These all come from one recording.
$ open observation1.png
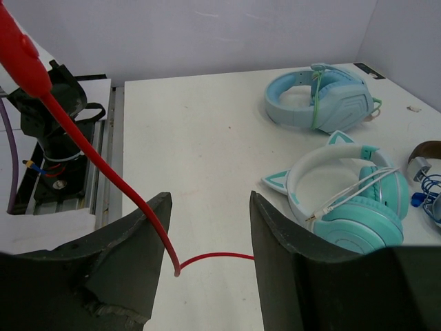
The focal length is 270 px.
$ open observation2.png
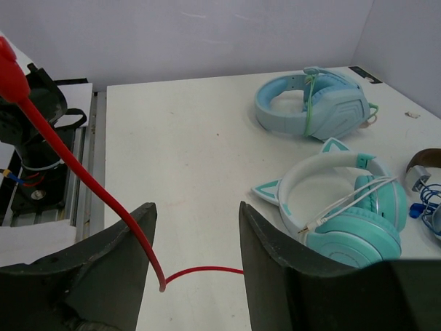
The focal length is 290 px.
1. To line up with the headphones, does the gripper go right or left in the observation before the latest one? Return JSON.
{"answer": "right"}
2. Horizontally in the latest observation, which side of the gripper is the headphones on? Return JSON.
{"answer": "right"}
